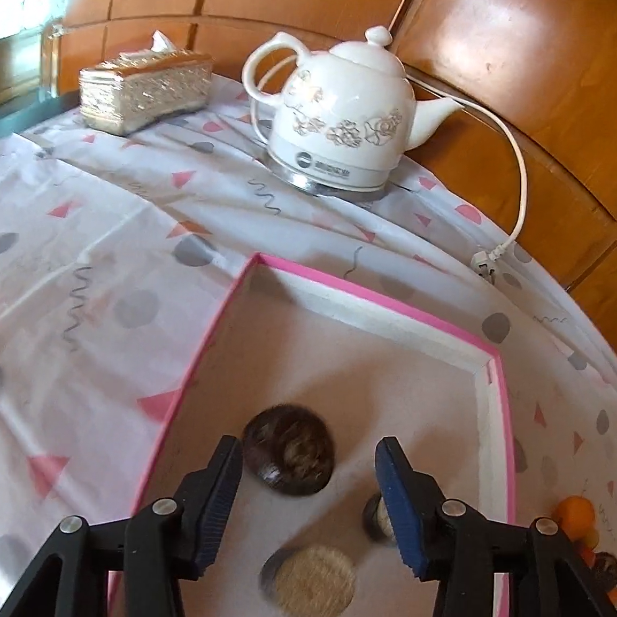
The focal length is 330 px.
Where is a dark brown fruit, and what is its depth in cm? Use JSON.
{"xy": [289, 450], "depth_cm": 13.8}
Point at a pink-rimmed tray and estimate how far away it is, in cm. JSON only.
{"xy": [203, 359], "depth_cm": 15.1}
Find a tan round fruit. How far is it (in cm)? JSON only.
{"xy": [313, 584], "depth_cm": 10.5}
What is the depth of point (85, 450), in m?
0.129
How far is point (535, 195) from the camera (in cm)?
30.5
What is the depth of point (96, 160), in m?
0.251
